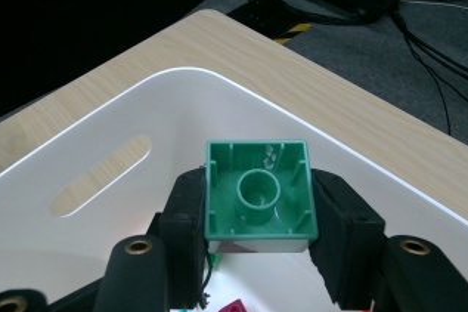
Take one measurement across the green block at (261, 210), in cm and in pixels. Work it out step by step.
Real span ≈ 3.3 cm
Edges: (261, 141), (261, 250)
Span in pixels = 250 - 141 = 109 px
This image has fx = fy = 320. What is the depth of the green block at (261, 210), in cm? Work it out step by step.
Distance = focal length × real span / span in pixels = 320 × 3.3 / 109 = 9.7 cm
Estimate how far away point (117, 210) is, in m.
0.257
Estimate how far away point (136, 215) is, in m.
0.278
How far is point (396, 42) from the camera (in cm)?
143.8
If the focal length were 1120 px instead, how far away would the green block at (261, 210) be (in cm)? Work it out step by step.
Distance = focal length × real span / span in pixels = 1120 × 3.3 / 109 = 33.9 cm
